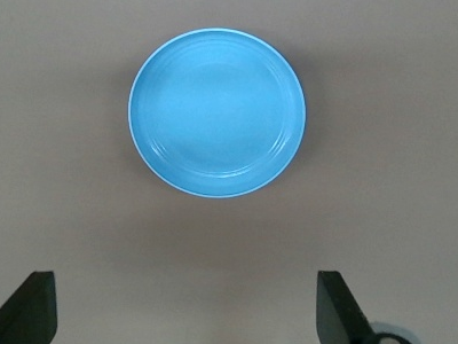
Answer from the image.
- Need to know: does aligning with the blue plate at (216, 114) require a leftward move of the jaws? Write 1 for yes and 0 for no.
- 0
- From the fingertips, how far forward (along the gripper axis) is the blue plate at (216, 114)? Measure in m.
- roughly 0.356 meters
